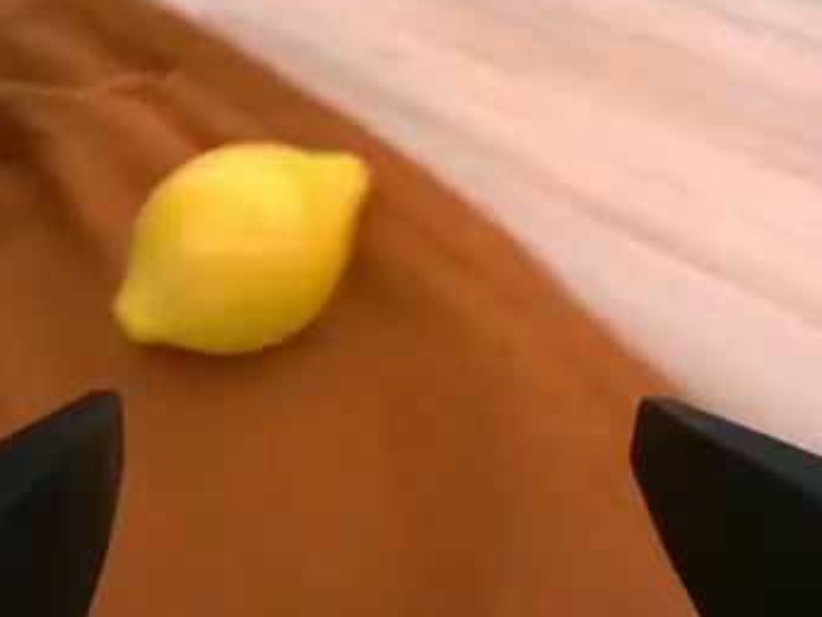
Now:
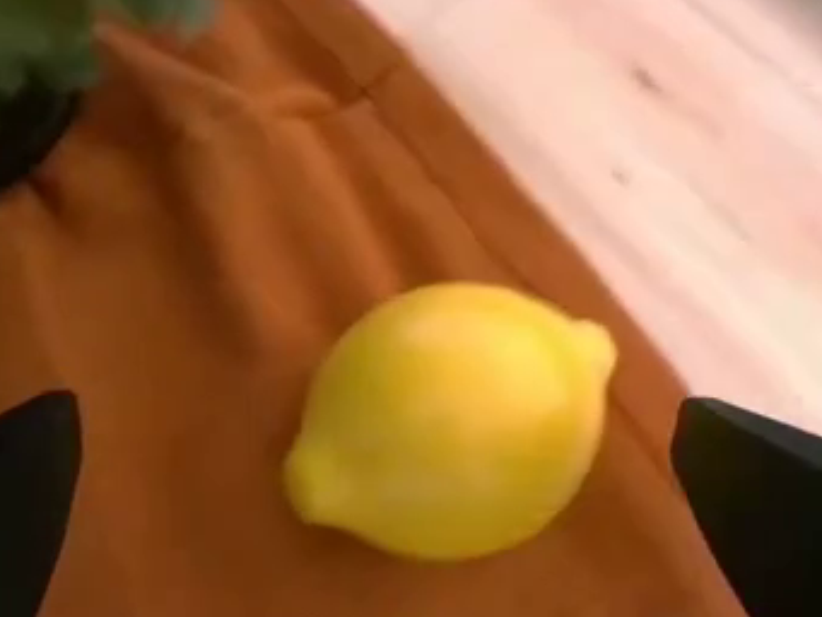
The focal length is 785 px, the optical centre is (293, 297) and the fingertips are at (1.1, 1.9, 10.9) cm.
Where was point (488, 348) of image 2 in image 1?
[244, 187]
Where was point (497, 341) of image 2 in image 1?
[252, 180]
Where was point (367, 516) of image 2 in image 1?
[178, 328]
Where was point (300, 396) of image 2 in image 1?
[124, 264]
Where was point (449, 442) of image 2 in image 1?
[225, 258]
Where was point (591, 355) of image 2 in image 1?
[335, 171]
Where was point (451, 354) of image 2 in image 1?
[215, 198]
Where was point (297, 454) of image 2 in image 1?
[121, 298]
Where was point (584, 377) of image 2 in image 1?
[328, 186]
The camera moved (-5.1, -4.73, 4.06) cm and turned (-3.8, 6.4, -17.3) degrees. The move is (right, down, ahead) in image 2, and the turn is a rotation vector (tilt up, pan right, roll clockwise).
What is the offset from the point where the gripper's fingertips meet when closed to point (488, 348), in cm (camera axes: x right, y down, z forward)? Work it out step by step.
Same point in image 1: (244, 187)
Lens distortion: small
Corrected for the turn = (244, 187) rotated by (3.8, -6.4, 17.3) degrees = (199, 109)
Parallax in x = 199 − 488 = -289 px
Pixels from centre = 199 − 293 = -94 px
Depth = (focal length × move right − pixels from centre × move ahead) / parallax = (785 × (-5.1) − (-94) × 4.06) / (-289) = (-4003.5 − (-381.64)) / (-289) = -3621.86 / (-289) = 12.5 cm
Right of the camera = (x − centre x) × depth / focal length = (488 − 293) × 12.5 / 785 = 3.1 cm
Down from the camera = (y − centre y) × depth / focal length = (348 − 297) × 12.5 / 785 = 0.8 cm
Offset = (right, down, depth) − fingertips = (3.1, 0.8, 12.5) − (1.1, 1.9, 10.9) = (2.0, -1.1, 1.6) cm
Between the fingers? no
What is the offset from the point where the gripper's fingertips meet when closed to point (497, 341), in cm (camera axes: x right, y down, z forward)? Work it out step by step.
Same point in image 1: (252, 180)
Lens distortion: small
Corrected for the turn = (252, 180) rotated by (3.8, -6.4, 17.3) degrees = (209, 105)
Parallax in x = 209 − 497 = -288 px
Pixels from centre = 209 − 293 = -84 px
Depth = (focal length × move right − pixels from centre × move ahead) / parallax = (785 × (-5.1) − (-84) × 4.06) / (-288) = (-4003.5 − (-341.04)) / (-288) = -3662.46 / (-288) = 12.7 cm
Right of the camera = (x − centre x) × depth / focal length = (497 − 293) × 12.7 / 785 = 3.3 cm
Down from the camera = (y − centre y) × depth / focal length = (341 − 297) × 12.7 / 785 = 0.7 cm
Offset = (right, down, depth) − fingertips = (3.3, 0.7, 12.7) − (1.1, 1.9, 10.9) = (2.2, -1.2, 1.8) cm
Between the fingers? no
